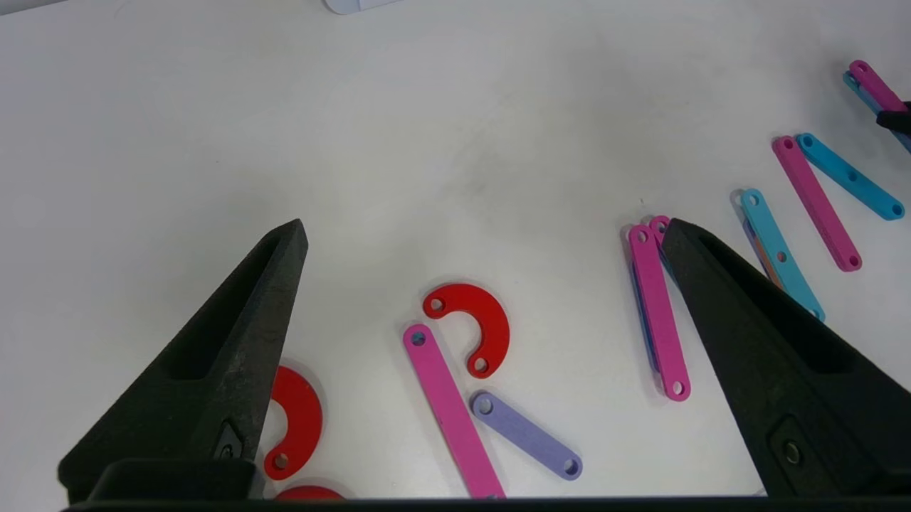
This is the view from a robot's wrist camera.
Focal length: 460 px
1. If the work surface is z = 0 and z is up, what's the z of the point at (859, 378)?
9.9 inches
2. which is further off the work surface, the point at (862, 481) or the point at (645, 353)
the point at (862, 481)
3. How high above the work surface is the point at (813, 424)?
9.8 inches
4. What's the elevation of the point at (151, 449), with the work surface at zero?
9.5 inches
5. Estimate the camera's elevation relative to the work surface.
12.4 inches
